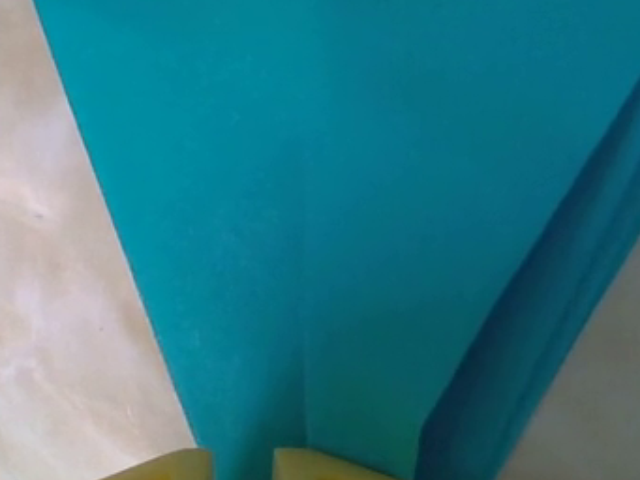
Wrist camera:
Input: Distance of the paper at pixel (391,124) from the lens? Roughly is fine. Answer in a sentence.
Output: I'd estimate 0.08 m.
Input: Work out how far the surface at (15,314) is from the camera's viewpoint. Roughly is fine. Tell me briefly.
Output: Maybe 0.11 m.
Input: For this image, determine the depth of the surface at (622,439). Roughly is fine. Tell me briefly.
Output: 0.08 m from the camera.
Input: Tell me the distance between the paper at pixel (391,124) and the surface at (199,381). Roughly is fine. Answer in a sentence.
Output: They're about 0.04 m apart.
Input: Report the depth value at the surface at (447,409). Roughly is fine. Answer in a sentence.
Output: That's 0.09 m.
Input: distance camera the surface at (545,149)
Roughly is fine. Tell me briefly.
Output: Close to 0.08 m.
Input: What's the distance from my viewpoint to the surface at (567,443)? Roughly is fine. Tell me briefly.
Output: 0.08 m or so.
